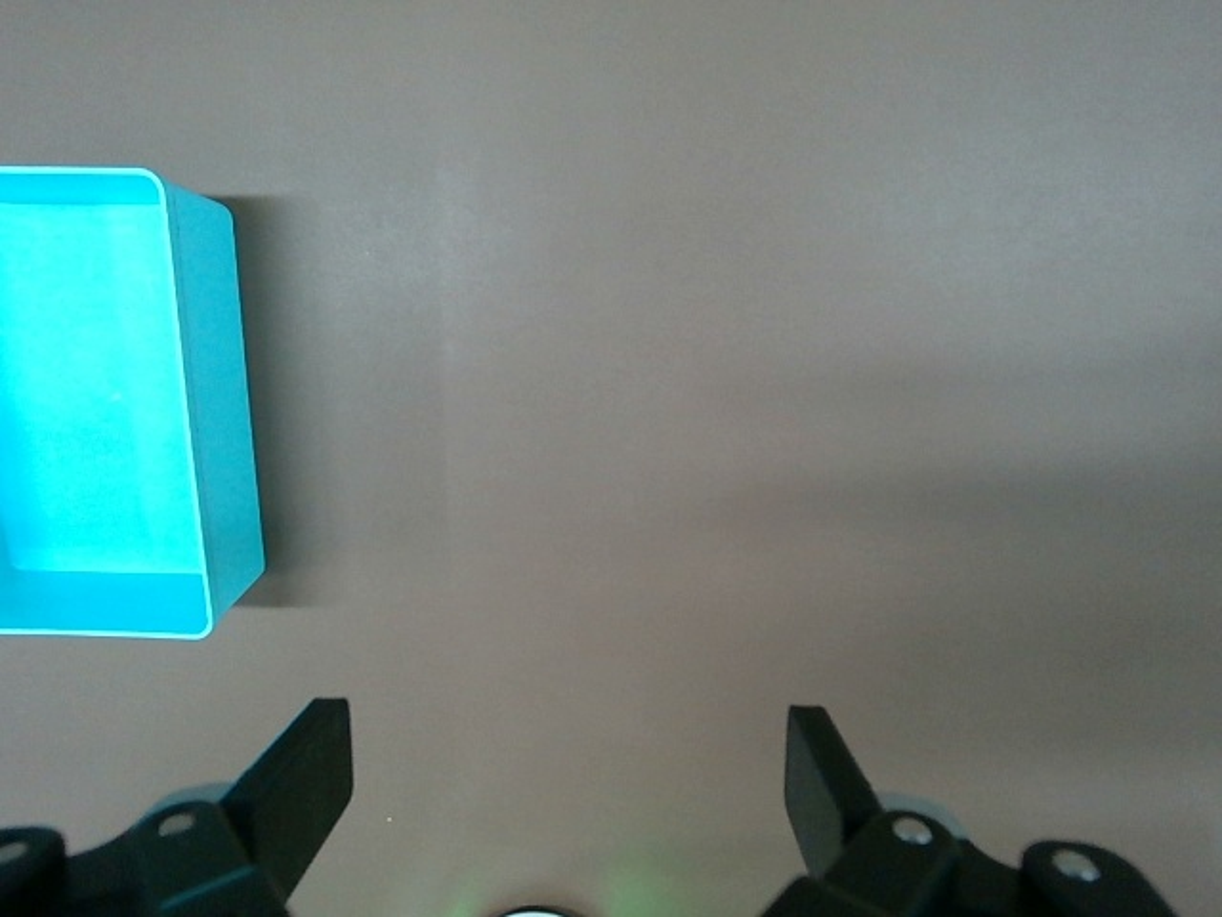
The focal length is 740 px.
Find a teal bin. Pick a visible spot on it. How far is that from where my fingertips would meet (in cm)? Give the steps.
Where the fingertips would meet: at (570, 746), depth ≈ 16.4 cm
Teal bin: at (128, 495), depth ≈ 61.5 cm
Ahead = object depth - fingertip depth = 61.5 - 16.4 = 45.1 cm
Right of the fingertips ≈ -39.9 cm
Down from the fingertips ≈ -3.8 cm
Straight-line distance = √(ahead² + right² + down²) = √(45.1² + (-39.9)² + (-3.8)²) = 60.3 cm
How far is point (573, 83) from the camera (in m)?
0.539
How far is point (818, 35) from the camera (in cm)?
52.9
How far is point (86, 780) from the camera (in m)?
0.672
